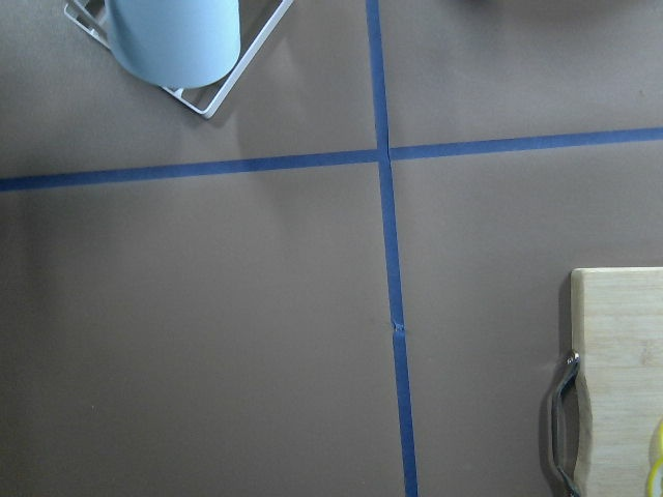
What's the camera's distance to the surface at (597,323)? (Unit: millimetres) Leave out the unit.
358
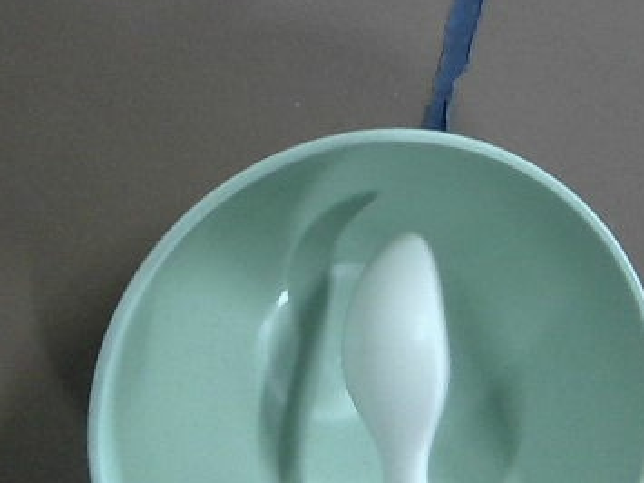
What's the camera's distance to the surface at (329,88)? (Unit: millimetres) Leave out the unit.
239
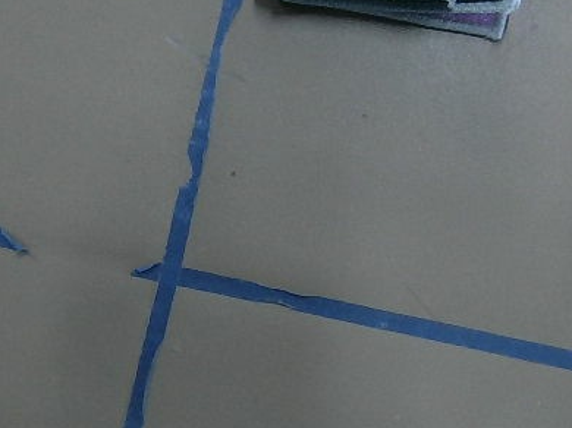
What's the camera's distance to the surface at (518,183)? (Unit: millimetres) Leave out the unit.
342
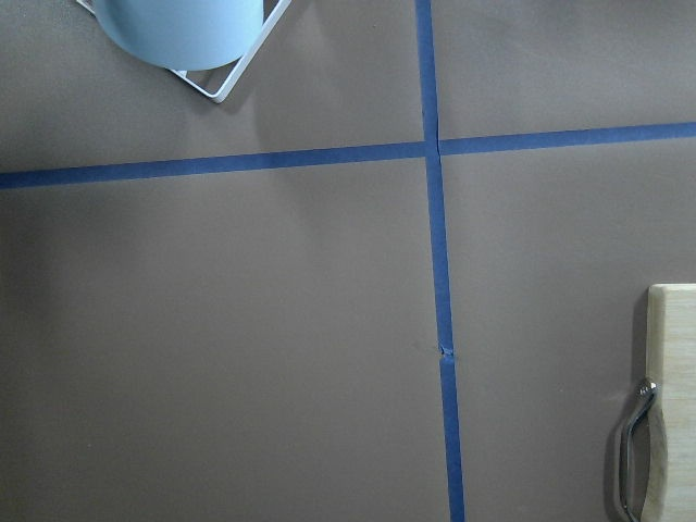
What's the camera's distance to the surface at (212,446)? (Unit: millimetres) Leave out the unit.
332
